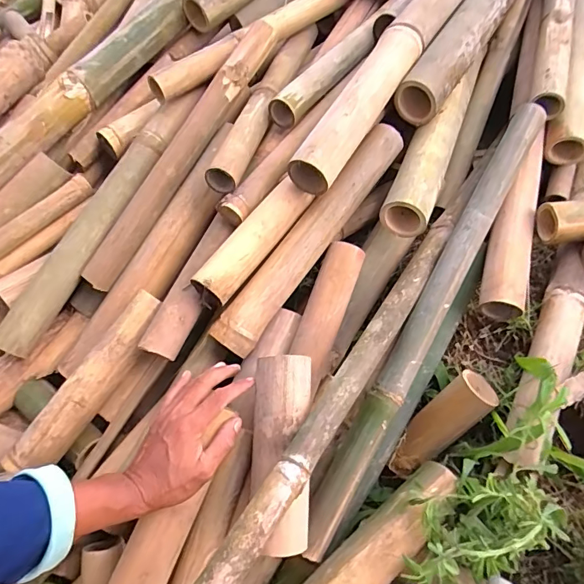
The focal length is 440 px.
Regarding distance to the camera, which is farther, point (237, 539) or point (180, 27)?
point (180, 27)

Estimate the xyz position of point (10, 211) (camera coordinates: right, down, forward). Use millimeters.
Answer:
(-462, -131, 723)

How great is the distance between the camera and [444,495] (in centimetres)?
54.9

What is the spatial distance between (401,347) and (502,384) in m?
0.15

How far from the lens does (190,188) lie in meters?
0.71

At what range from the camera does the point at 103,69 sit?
2.504ft

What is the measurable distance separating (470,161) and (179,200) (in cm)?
51.6

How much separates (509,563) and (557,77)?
2.252 feet

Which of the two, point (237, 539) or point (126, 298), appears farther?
point (126, 298)

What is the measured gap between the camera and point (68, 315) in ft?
2.47

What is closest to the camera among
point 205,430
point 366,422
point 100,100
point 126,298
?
point 205,430

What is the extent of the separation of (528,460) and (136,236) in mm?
622

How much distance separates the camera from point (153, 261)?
0.69 metres

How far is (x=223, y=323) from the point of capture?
1.918 ft

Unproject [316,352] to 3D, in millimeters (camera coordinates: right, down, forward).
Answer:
(32, 80, 581)

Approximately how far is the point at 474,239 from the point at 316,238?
0.733 ft

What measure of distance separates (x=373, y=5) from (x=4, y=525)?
99.2 cm

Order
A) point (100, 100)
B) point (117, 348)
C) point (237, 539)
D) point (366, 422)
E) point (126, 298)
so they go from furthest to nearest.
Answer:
point (100, 100) > point (126, 298) > point (117, 348) > point (366, 422) > point (237, 539)

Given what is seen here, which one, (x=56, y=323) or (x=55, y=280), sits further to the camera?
(x=56, y=323)

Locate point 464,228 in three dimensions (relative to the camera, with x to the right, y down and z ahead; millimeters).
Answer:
(245, -91, 625)

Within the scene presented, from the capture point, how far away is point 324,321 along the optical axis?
593 millimetres

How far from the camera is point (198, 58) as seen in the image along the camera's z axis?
28.97 inches

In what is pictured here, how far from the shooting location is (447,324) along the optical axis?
635mm
